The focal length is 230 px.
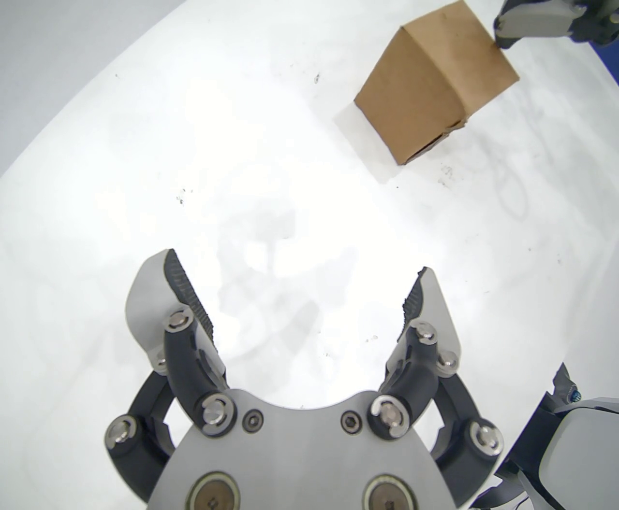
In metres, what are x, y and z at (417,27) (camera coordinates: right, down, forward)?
(0.082, -0.164, 0.150)

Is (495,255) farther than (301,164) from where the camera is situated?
Yes

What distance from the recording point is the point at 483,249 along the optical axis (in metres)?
0.25

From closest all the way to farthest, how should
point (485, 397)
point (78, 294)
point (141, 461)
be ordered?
point (141, 461) → point (78, 294) → point (485, 397)

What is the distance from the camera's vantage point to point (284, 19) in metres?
0.22

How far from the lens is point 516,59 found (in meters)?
0.27

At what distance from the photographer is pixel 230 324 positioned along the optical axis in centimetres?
20.5

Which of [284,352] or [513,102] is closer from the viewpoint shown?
[284,352]

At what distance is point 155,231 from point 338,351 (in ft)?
0.65

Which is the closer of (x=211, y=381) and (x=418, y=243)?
(x=211, y=381)

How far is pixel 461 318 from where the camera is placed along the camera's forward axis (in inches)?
9.50

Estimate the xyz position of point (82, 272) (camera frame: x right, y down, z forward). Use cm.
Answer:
(-18.6, 1.0, 18.8)

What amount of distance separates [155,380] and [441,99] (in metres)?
0.24

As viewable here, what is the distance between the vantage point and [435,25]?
6.02 inches

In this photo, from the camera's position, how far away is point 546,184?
0.27m

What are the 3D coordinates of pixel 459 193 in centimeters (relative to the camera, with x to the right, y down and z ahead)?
(17.2, -7.3, 24.5)

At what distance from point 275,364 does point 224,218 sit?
0.14 metres

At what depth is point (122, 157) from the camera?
0.20 meters

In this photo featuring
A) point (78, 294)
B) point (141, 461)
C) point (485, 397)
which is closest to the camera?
point (141, 461)

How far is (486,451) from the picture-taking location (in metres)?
0.06

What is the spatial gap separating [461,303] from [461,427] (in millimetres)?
216

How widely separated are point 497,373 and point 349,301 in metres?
0.20

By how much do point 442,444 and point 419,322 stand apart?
38 millimetres
